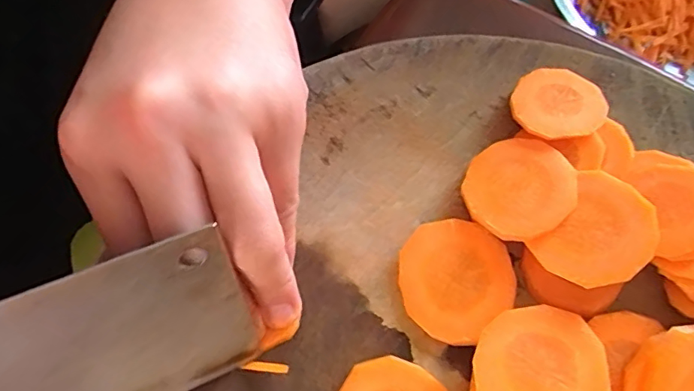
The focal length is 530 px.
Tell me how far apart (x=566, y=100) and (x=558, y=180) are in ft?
0.134

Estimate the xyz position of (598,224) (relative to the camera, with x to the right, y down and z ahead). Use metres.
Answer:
(0.097, 0.011, 0.202)

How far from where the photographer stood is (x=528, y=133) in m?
0.225

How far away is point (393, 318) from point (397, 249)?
0.029 meters

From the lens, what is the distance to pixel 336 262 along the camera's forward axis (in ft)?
0.730

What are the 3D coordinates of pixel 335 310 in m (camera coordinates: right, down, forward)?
(-0.005, 0.047, 0.216)

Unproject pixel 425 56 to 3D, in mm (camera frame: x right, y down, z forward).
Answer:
(38, -67, 253)

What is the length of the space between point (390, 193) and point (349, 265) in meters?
0.036

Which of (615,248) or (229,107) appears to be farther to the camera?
(615,248)

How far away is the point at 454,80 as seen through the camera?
0.810ft

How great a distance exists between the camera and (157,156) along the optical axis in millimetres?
154

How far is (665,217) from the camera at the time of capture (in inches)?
7.97

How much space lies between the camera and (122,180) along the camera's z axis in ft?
0.533

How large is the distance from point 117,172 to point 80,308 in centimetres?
4.1

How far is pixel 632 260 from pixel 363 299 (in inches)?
4.03

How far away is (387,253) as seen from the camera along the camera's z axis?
0.731ft

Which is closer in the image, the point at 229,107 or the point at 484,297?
the point at 229,107

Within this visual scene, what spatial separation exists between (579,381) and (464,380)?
4.2cm

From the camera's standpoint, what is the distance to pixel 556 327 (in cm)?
19.5

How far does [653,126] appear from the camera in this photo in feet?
0.780

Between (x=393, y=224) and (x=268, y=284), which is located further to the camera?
(x=393, y=224)

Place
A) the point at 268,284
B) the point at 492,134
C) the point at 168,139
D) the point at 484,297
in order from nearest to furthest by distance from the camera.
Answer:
1. the point at 168,139
2. the point at 268,284
3. the point at 484,297
4. the point at 492,134

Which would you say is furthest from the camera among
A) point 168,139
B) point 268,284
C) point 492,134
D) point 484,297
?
point 492,134
